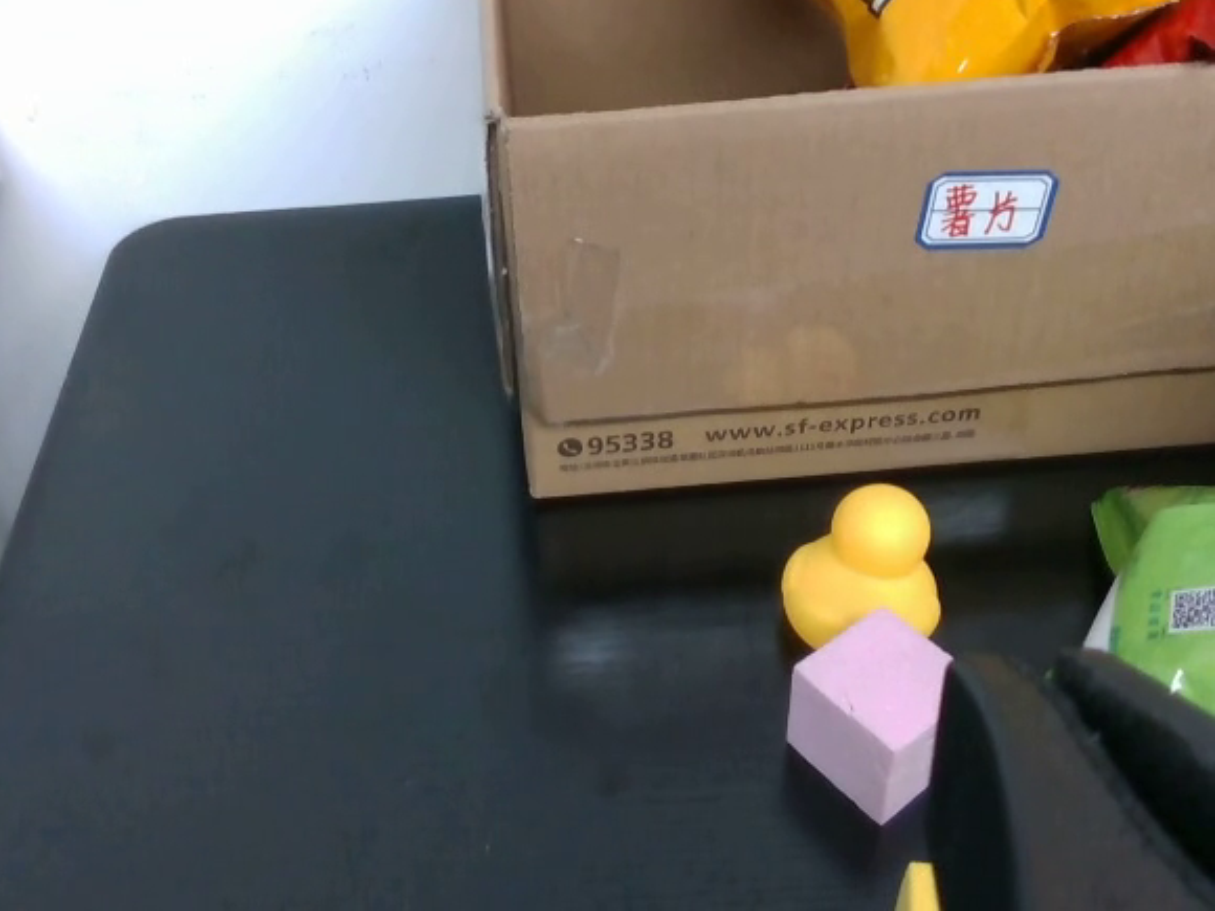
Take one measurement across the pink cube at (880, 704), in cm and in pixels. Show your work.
True size ≈ 4.8 cm
Edge pixels: (819, 773), (934, 645)
Apparent size = sqrt((934 - 819)^2 + (773 - 645)^2) = 172 px
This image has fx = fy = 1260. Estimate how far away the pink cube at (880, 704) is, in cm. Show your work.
Depth = focal length * true size / apparent size = 1260 * 4.8 / 172 = 35.2 cm
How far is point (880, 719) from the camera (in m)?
0.33
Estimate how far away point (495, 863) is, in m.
0.34
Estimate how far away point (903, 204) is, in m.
0.37
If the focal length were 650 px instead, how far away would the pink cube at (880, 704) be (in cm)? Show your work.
Depth = focal length * true size / apparent size = 650 * 4.8 / 172 = 18.1 cm
